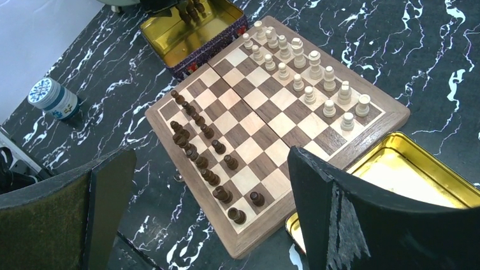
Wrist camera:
Q: Do you know how wide the small white-and-blue jar at pixel (50, 97) is? Reply in plain English.
A: Best guess: 6.2 cm.
Q: Which one is more in the foreground, the small white-and-blue jar at pixel (50, 97) or the gold tray at pixel (397, 166)? Reply in plain English.
A: The gold tray is the nearer one.
Q: closer one? the dark pawn at pixel (236, 214) / the board at pixel (262, 120)
Reply in plain English.
A: Going with the dark pawn.
